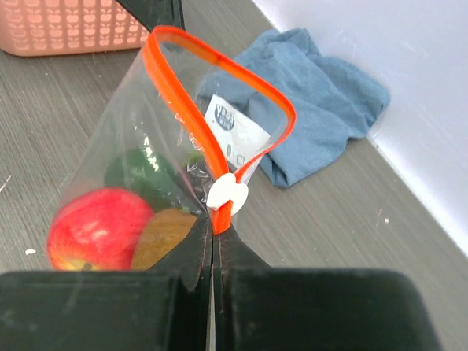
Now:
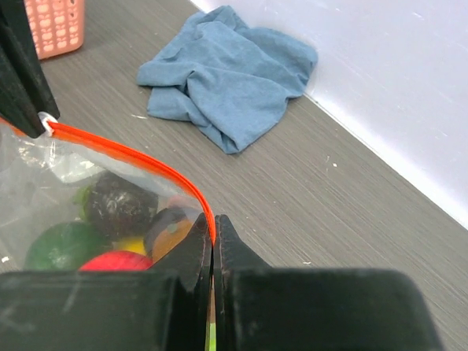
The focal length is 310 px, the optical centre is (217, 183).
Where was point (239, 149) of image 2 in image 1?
[288, 184]
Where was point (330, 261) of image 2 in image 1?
hidden
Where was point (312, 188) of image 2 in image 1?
[358, 241]
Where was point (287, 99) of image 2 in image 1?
[348, 139]
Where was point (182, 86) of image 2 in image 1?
[242, 105]
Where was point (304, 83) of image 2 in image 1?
[369, 125]
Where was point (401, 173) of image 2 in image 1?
[459, 245]
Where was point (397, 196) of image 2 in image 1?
[451, 270]
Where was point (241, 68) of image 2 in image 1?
[306, 97]
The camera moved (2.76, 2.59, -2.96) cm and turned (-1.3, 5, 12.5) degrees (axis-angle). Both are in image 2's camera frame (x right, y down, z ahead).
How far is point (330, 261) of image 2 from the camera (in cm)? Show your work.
Match in image 1: hidden, so can't triangulate
Depth ≈ 45.6 cm
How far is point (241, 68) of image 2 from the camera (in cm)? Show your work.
Match in image 1: (306, 97)
Lens distortion: small
Without the rotation = (306, 97) rotated by (1.3, -5, -12.5) degrees = (257, 77)
Disparity in x = 257 − 241 = 16 px
Pixels from centre = 257 − 217 = 40 px
Depth = (focal length × move right − pixels from centre × move ahead) ÷ disparity = (310 × 2.76 − 40 × (-2.96)) ÷ 16 = (855.6 − (-118.4)) ÷ 16 = 974 ÷ 16 = 60.9 cm
